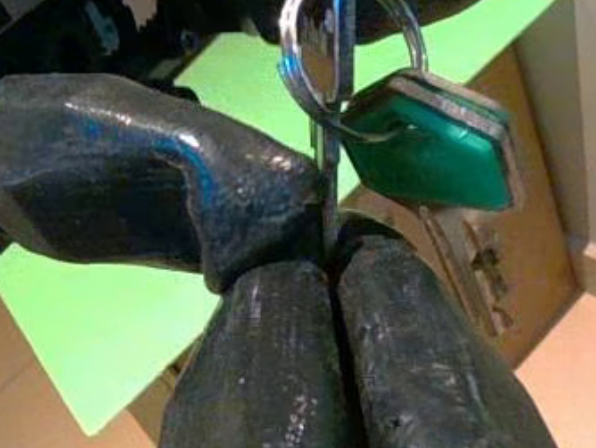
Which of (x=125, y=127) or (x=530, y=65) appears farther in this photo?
(x=530, y=65)

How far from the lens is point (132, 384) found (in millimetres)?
594

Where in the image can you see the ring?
(338, 38)

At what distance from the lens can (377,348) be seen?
0.225 ft

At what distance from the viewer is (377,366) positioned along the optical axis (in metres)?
0.067

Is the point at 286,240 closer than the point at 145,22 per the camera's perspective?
Yes

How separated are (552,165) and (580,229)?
0.115 metres

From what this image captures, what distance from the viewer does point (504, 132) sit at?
9.7cm

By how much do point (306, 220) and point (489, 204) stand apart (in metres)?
0.031

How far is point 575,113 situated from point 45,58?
2.615 feet

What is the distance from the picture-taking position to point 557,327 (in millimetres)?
1017

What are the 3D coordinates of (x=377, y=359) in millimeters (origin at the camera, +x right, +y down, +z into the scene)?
(7, 12, 68)

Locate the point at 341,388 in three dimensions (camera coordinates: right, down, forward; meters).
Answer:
(0.004, 0.015, 0.068)

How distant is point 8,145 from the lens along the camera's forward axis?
97mm

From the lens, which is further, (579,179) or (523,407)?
(579,179)

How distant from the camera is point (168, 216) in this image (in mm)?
90

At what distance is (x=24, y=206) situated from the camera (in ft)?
0.321

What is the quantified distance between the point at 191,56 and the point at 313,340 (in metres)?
0.109
